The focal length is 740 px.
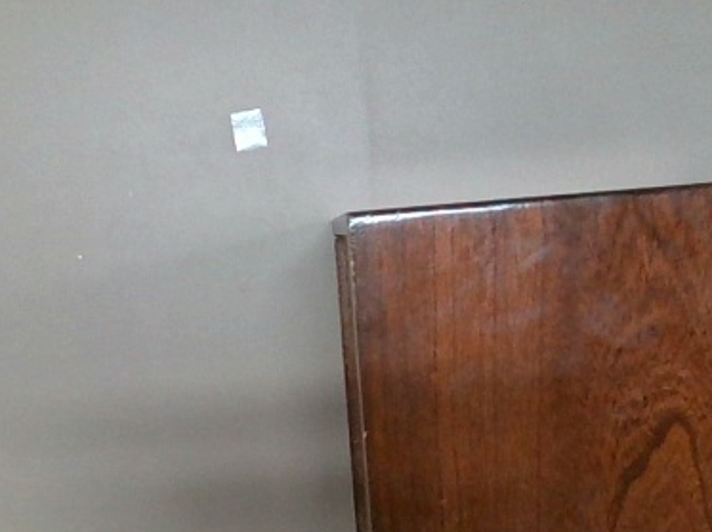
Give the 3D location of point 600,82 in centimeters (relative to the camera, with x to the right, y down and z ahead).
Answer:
(18.3, -13.9, 59.2)

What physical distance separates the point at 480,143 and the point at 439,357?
0.836 ft

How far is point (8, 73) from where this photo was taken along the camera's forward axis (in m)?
0.55

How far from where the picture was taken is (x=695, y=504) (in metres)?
0.39

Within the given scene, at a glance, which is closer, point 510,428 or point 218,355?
point 510,428

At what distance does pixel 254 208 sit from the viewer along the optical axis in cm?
57.5

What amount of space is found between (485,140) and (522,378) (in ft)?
0.84

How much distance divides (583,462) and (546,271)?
9.9 cm

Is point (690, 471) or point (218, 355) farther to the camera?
point (218, 355)

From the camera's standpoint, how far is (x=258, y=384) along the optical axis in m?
0.58

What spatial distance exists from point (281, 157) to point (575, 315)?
0.904 feet

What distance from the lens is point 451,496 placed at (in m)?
0.38

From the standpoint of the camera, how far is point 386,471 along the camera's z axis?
14.97 inches

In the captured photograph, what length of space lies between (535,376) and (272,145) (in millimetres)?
287

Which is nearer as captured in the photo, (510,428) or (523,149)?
(510,428)

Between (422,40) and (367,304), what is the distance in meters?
0.28

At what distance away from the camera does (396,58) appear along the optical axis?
57.9 cm

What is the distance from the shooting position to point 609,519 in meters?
0.39

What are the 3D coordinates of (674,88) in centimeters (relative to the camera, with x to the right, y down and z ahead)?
(23.9, -13.4, 59.7)

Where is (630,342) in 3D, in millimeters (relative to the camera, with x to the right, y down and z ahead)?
(136, 39, 388)

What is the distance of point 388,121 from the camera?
58.0 centimetres
